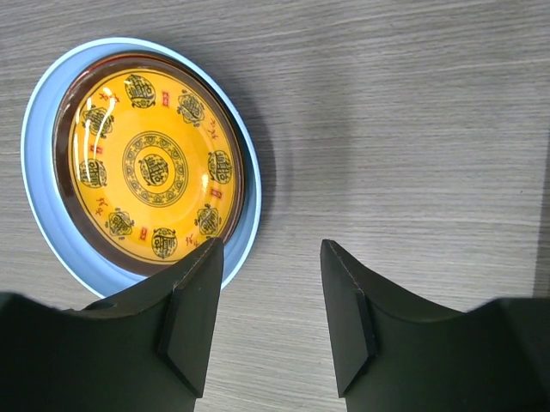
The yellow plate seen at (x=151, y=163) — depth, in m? Approx. 0.240 m
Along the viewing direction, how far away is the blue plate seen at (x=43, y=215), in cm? Approx. 27.1 cm
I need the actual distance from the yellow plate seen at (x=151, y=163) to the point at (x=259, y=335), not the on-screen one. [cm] Approx. 15.7 cm
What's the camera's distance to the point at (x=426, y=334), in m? Approx. 0.046 m
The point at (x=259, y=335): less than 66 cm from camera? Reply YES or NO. YES
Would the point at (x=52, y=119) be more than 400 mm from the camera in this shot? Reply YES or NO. NO
